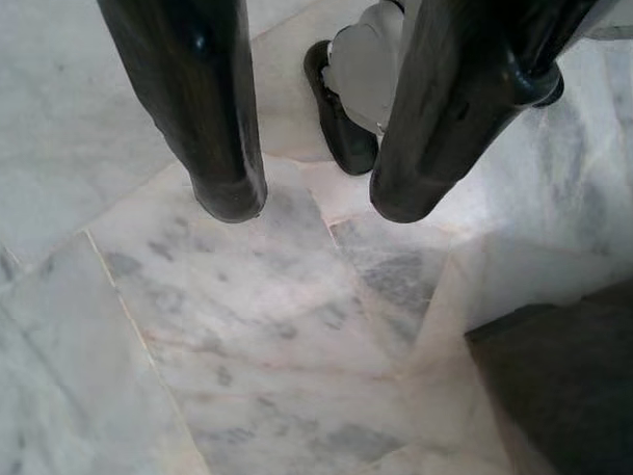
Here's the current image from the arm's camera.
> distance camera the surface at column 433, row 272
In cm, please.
62.3 cm
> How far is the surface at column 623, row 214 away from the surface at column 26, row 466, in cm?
97.9 cm
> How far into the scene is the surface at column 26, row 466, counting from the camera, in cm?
60.2 cm
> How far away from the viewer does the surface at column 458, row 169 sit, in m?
0.077 m
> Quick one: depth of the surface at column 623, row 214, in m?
0.641 m
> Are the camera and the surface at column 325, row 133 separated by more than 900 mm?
no
